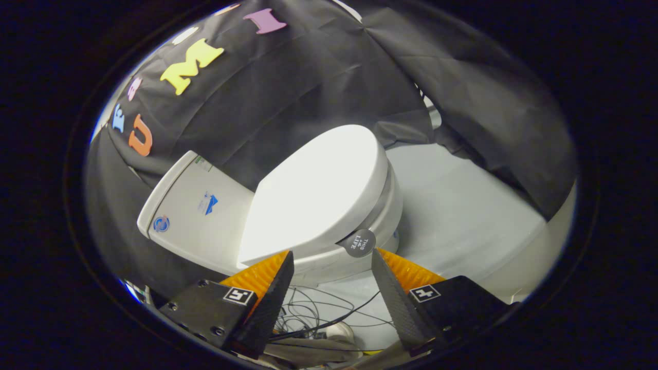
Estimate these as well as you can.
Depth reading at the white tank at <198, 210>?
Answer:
368 mm
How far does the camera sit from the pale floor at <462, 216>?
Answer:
436 mm
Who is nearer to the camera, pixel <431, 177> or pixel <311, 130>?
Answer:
pixel <431, 177>
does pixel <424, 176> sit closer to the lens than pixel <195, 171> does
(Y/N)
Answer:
N
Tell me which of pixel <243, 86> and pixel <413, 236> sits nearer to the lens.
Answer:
pixel <413, 236>
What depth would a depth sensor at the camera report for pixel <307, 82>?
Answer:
699 mm
